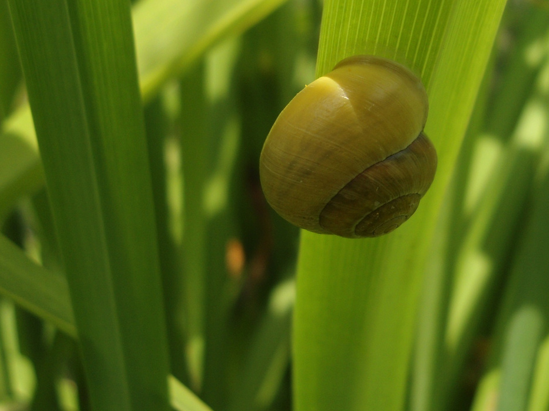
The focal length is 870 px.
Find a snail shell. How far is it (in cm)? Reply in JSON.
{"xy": [351, 150], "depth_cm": 8.6}
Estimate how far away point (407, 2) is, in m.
0.075
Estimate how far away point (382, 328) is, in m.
0.105
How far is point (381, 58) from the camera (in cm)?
8.0
